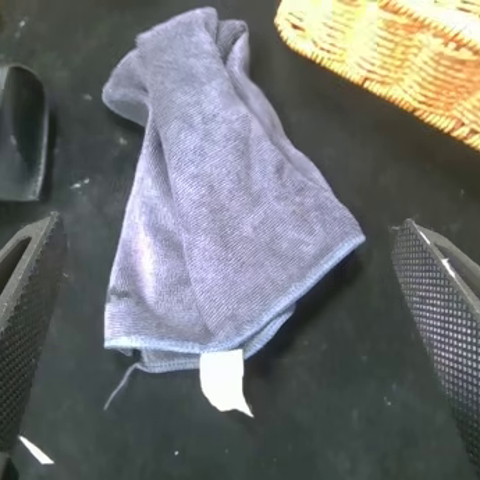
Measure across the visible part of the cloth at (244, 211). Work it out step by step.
Physical size ≈ 11.4 cm
Edges: (125, 213), (348, 211)
Size in the image = sqrt((348 - 125)^2 + (213 - 211)^2) = 223 px
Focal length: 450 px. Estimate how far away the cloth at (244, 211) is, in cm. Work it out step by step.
Depth = focal length * physical size / size in the image = 450 * 11.4 / 223 = 23.0 cm
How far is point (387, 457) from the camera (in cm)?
21.5
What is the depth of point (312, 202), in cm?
22.9
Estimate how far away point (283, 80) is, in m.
0.267
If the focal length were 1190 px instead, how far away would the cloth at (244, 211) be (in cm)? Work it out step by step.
Depth = focal length * physical size / size in the image = 1190 * 11.4 / 223 = 60.8 cm
